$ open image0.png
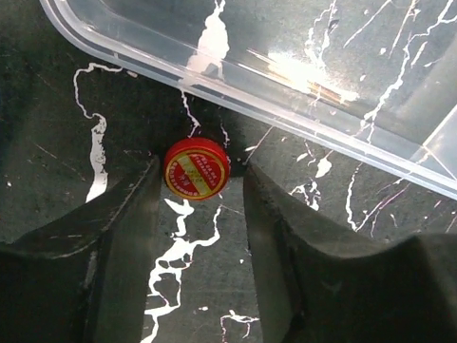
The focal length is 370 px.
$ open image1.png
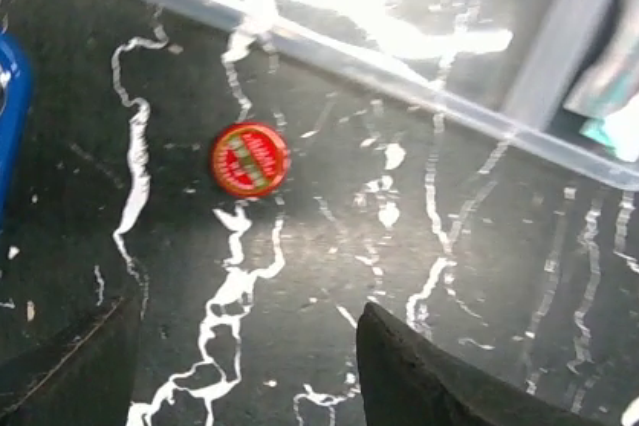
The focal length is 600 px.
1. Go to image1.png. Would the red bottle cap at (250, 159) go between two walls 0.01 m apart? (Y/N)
N
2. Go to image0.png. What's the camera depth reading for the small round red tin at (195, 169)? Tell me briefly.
I'd estimate 0.141 m.
